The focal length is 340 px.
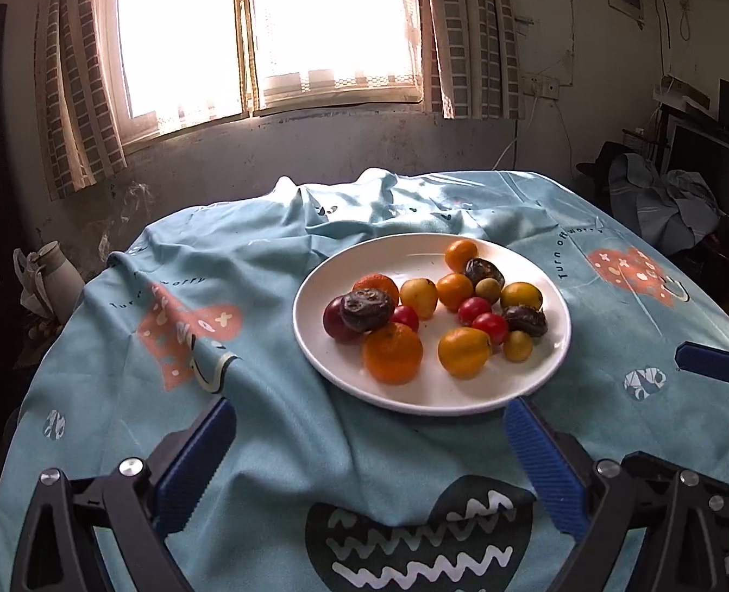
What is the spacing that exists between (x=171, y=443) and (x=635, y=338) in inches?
14.66

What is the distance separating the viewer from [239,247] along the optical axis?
1.230 feet

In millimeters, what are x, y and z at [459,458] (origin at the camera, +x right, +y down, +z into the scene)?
(63, 107, 196)

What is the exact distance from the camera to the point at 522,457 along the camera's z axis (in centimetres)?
9.1

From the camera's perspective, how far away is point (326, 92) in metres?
0.887

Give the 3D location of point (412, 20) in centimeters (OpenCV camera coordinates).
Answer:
(14.4, -85.1, 75.9)

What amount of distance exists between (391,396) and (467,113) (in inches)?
33.50

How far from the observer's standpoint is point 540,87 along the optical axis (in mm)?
929

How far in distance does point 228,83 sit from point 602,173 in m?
1.275

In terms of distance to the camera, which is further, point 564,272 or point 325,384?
point 564,272

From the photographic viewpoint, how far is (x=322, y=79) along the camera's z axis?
2.850 ft

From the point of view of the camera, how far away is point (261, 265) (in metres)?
0.365

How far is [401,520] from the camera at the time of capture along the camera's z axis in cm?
16.8

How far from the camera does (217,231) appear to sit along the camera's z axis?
1.681ft

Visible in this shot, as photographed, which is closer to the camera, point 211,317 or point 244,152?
point 211,317

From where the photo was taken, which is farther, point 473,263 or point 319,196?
point 319,196

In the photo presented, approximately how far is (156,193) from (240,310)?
942 mm
